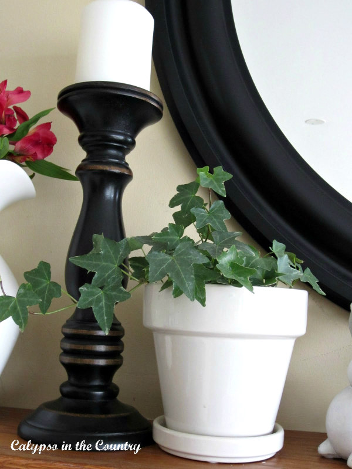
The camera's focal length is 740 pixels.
Query: What's the range from the camera to the ivy leaf @ x=104, y=260 in cm? Round it.
Result: roughly 63 cm
Query: The black candlestick and the flowerpot rim: which of them is farther from the lens?
Result: the black candlestick
Query: Estimate the camera's range to the white saucer. Use cm. Round it.
Result: roughly 61 cm
Query: How much distance separates the camera from the spot at pixel x=245, y=70 in cm? Round it.
Result: roughly 80 cm
Query: Which is farther from the spot the photo was taken from, the spot at pixel x=317, y=160 or the spot at pixel x=268, y=359?
Result: the spot at pixel x=317, y=160
Query: Say how far the black candlestick @ x=100, y=216 is from the white saucer @ x=217, y=444. Use cm. Round it.
Result: roughly 24 cm
Query: I need to know if the spot at pixel x=51, y=103 is closer than 69 cm to the camera.
Result: no
